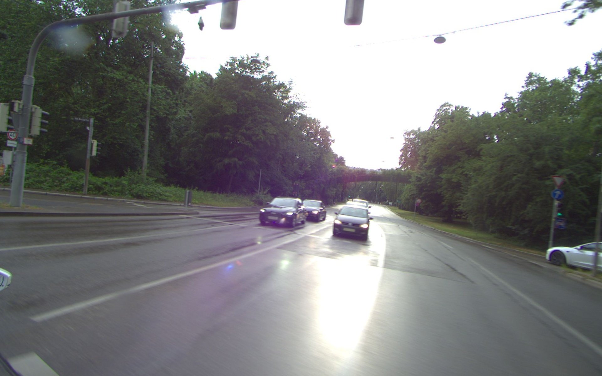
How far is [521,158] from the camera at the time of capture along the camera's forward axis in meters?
20.7

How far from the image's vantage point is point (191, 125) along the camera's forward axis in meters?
42.9

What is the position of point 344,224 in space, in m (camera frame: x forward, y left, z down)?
(13.86, -1.90, 1.20)

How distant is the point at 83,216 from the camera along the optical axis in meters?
10.3

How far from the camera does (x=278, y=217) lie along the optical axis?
1480 centimetres

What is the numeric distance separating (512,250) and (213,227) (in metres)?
18.4

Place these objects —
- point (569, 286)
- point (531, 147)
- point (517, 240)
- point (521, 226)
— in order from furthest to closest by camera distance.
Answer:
1. point (517, 240)
2. point (521, 226)
3. point (531, 147)
4. point (569, 286)

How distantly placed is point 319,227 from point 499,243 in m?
15.5

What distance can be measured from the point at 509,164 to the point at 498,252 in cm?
925

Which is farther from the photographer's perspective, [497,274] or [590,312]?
[497,274]

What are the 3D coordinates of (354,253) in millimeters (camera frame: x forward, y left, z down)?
(9851, -1651, 1767)

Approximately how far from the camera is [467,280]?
7940 mm

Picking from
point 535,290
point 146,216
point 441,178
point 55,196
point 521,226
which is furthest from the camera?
point 441,178

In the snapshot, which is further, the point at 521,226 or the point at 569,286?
the point at 521,226

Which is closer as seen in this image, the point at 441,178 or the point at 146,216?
the point at 146,216

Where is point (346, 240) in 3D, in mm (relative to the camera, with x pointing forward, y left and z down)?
(13293, -1904, 1826)

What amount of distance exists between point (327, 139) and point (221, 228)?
55.0 m

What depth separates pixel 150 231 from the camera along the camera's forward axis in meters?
9.55

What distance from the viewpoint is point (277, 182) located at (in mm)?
45889

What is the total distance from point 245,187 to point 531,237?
3332 centimetres

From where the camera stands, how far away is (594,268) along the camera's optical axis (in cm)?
1305

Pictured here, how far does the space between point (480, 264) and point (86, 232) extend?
1249 cm

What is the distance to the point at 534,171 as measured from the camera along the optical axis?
2055 centimetres
